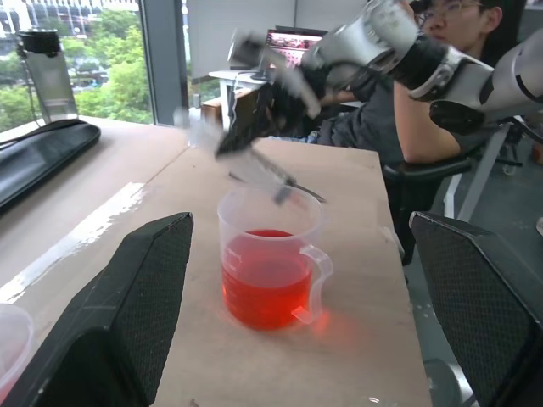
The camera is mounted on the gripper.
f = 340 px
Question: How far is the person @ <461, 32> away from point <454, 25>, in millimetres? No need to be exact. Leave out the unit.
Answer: 30

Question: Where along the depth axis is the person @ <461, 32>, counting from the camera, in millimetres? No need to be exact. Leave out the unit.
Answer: 904

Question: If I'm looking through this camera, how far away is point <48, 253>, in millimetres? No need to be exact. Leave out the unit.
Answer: 354

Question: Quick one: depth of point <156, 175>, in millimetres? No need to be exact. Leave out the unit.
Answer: 521

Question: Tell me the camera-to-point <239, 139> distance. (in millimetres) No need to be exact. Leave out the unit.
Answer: 330

